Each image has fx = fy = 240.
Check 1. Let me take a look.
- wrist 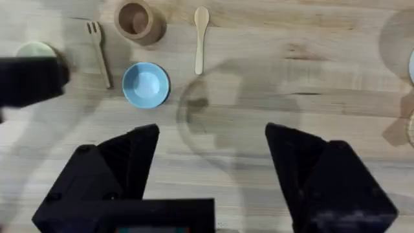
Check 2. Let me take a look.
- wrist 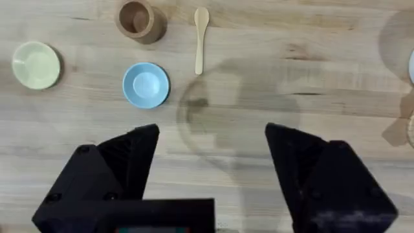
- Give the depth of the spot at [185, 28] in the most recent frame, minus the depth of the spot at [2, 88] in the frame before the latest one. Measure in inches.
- 8.0 inches
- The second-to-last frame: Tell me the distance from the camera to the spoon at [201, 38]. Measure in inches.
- 15.7 inches
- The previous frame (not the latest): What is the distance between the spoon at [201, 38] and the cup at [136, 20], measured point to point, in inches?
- 4.3 inches
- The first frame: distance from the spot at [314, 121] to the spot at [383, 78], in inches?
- 5.5 inches
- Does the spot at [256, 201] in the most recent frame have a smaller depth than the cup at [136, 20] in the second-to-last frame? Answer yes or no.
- No
